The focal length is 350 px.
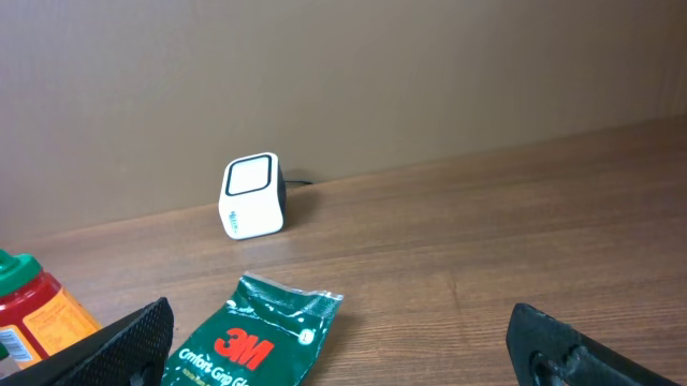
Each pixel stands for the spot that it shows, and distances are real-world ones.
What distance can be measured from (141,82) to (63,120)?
172mm

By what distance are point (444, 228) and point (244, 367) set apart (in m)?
0.272

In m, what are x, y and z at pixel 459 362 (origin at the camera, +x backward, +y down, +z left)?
(-0.270, 0.134, -0.093)

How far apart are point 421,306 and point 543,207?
0.216 meters

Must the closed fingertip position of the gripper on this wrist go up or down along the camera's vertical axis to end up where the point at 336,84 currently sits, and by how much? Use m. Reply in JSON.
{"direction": "up", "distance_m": 0.208}

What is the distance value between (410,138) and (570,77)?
26.2 cm

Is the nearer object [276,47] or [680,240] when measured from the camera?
[680,240]

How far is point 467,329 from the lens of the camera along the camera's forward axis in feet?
0.967

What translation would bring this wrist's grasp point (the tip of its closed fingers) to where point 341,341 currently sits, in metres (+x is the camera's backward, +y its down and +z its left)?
(-0.219, 0.100, -0.002)

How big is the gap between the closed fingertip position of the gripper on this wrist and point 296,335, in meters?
0.239

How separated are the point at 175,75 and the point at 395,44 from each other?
356 mm

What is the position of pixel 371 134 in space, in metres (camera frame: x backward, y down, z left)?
(-0.597, -0.098, -0.054)

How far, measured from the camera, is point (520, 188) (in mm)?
474

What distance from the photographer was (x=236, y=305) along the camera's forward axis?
36.6 centimetres

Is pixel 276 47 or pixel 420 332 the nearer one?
pixel 420 332

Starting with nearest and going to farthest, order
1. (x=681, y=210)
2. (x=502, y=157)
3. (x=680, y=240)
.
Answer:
(x=680, y=240) < (x=681, y=210) < (x=502, y=157)

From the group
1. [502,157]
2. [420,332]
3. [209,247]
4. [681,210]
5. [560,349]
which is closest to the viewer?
[560,349]

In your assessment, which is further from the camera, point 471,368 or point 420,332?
point 420,332

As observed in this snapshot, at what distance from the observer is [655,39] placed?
0.510 metres

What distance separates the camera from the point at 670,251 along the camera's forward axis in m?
0.321

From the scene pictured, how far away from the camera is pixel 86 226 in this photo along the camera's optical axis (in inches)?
27.89

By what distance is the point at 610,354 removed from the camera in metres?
0.065

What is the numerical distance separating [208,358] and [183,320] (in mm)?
100

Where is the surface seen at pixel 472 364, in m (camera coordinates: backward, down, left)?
(-0.266, 0.133, -0.102)

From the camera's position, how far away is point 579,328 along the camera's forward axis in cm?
27.2

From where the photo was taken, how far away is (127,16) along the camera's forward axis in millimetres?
524

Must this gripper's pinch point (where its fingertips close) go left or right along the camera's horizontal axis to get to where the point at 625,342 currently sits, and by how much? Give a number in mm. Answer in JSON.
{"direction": "right", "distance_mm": 211}
